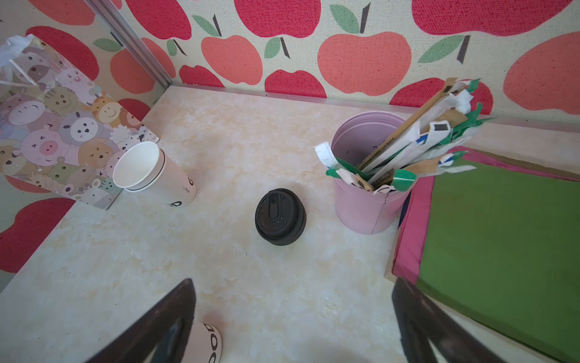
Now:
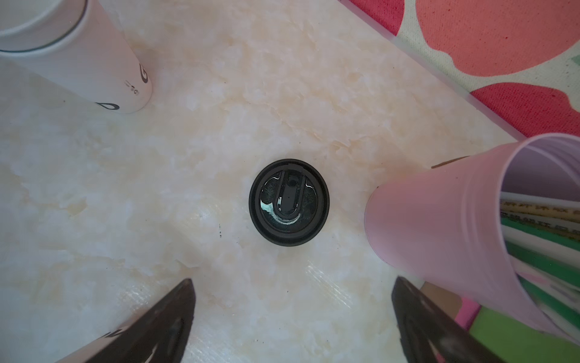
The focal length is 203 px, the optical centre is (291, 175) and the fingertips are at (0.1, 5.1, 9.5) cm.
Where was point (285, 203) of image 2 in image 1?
[272, 214]
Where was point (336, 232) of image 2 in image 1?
[319, 225]
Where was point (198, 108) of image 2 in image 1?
[221, 187]
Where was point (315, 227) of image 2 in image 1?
[295, 220]
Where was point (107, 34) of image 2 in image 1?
[173, 168]
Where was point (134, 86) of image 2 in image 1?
[187, 188]
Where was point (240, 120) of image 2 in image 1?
[244, 184]
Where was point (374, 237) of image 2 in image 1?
[346, 220]
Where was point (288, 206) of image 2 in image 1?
[274, 214]
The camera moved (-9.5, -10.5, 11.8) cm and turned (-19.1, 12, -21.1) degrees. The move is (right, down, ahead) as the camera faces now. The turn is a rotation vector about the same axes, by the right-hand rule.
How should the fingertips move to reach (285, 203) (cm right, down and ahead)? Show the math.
In image 1: (272, 214)
Lens distortion: small
Without the rotation = (272, 214) rotated by (19.1, -12, 21.1) degrees = (227, 129)
Disparity in y = 129 − 203 = -74 px
Pixels from centre = 129 − 175 = -46 px
Depth = (focal length × move down − pixels from centre × move ahead) / disparity = (203 × (-10.5) − (-46) × 11.8) / (-74) = (-2131.5 − (-542.8)) / (-74) = -1588.7 / (-74) = 21.5 cm
Right of the camera ≈ -0.7 cm
Down from the camera ≈ 2.8 cm
From the fingertips = (right, down, depth) − fingertips = (-0.7, 2.8, 21.5) − (0.1, 5.1, 9.5) = (-0.8, -2.3, 12.0) cm
Between the fingers? no
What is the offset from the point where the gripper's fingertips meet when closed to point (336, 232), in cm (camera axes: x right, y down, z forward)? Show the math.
In image 1: (319, 225)
Lens distortion: small
Without the rotation = (319, 225) rotated by (19.1, -12, 21.1) degrees = (270, 156)
Disparity in y = 156 − 232 = -76 px
Pixels from centre = 156 − 175 = -19 px
Depth = (focal length × move down − pixels from centre × move ahead) / disparity = (203 × (-10.5) − (-19) × 11.8) / (-76) = (-2131.5 − (-224.2)) / (-76) = -1907.3 / (-76) = 25.1 cm
Right of the camera ≈ 5.6 cm
Down from the camera ≈ 6.7 cm
From the fingertips = (right, down, depth) − fingertips = (5.6, 6.7, 25.1) − (0.1, 5.1, 9.5) = (5.5, 1.6, 15.6) cm
Between the fingers? no
